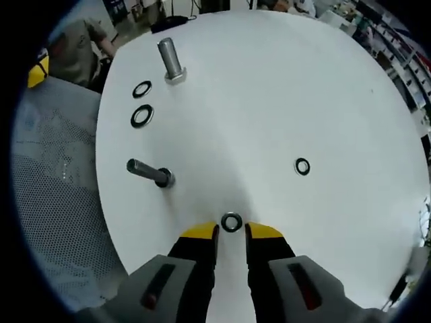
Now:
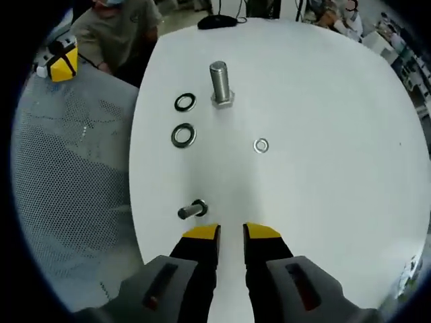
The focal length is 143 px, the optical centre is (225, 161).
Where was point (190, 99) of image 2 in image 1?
[146, 85]
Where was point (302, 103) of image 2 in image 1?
[256, 65]
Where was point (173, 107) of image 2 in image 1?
[131, 96]
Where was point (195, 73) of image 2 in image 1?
[150, 65]
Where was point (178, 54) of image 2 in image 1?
[135, 55]
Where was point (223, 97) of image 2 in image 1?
[175, 72]
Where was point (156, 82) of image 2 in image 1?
[116, 82]
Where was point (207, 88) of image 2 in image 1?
[161, 73]
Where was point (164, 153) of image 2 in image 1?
[125, 137]
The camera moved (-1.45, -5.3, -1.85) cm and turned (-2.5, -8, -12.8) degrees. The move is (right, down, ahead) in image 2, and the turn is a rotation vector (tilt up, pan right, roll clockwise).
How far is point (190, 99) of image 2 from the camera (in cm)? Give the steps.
Match in image 1: (146, 85)
Lens distortion: too large to triangulate
Depth by eye ≈ 20.4 cm
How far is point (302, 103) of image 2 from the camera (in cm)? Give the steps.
Match in image 1: (256, 65)
Lens distortion: too large to triangulate
Depth by eye ≈ 18.7 cm
